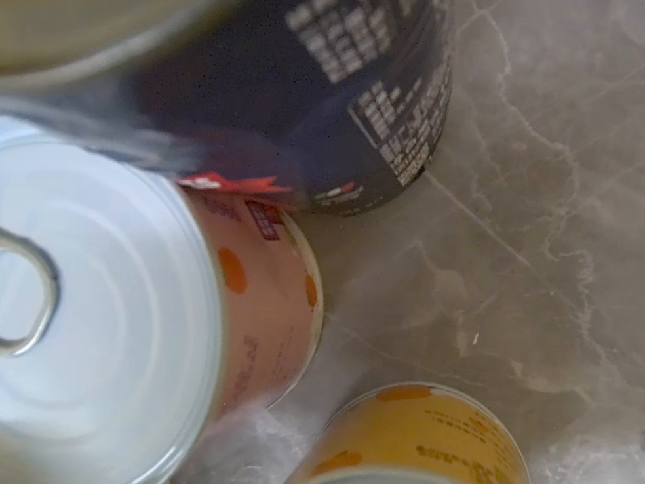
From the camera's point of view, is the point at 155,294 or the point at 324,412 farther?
the point at 324,412

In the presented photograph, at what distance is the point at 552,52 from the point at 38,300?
0.147m

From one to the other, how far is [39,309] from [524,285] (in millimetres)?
123

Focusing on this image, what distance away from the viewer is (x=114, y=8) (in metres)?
0.047

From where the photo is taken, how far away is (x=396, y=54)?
0.223 ft

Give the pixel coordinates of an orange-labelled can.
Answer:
(421, 441)

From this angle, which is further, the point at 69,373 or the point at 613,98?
the point at 613,98

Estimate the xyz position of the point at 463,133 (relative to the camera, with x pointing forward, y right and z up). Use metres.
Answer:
(0.139, 0.046, 0.032)

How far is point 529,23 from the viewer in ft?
0.443

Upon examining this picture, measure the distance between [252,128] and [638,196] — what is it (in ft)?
0.394

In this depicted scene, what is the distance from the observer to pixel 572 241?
0.127 m

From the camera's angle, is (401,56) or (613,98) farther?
(613,98)

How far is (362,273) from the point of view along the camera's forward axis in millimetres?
145

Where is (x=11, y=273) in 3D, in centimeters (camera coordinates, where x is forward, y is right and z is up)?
(10.6, -6.1, -0.7)

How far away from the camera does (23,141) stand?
4.08 inches

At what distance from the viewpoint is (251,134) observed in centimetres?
6.8

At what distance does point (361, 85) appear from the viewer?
68mm
